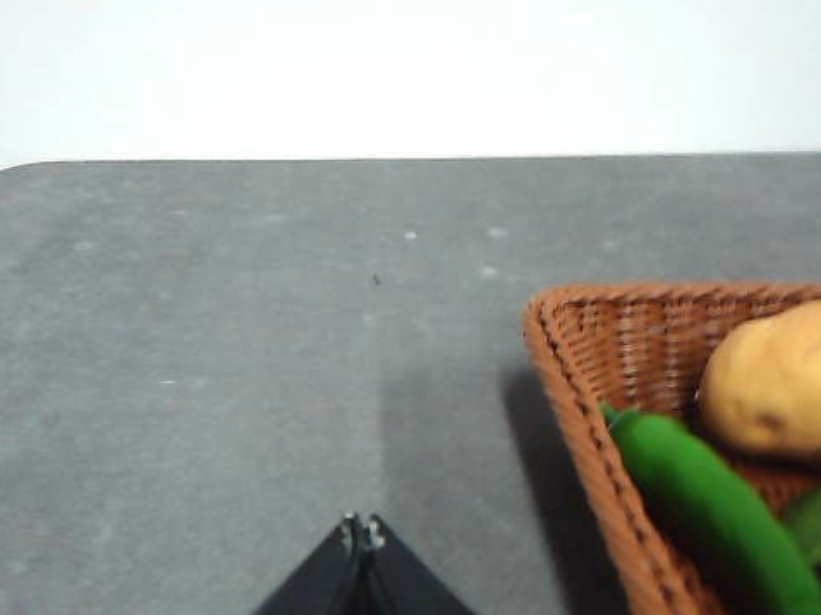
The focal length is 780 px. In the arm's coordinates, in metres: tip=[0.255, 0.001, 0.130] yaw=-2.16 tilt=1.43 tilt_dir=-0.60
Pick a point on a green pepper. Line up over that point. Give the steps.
Green pepper: at (734, 547)
Going straight down, the gripper lands: below the image
Error right in the image ~ 0.122 m
Error up in the image ~ 0.093 m
Image right, in the arm's axes = (cos(yaw), sin(yaw)) = (cos(-2.16), sin(-2.16)) = (-0.556, -0.831)
Image up, in the arm's axes = (-sin(yaw), cos(yaw)) = (0.831, -0.556)
Move = error right * image right + error up * image up = 0.122 * (-0.556, -0.831) + 0.093 * (0.831, -0.556) = (0.009, -0.153) m
Goal = tip + move = (0.255, 0.001) + (0.009, -0.153) = (0.264, -0.152) m
Length of the move = sqrt(0.009**2 + (-0.153)**2) = 0.153 m
Already lined up (within 0.02 m)? 0.153 >= 0.02, so no
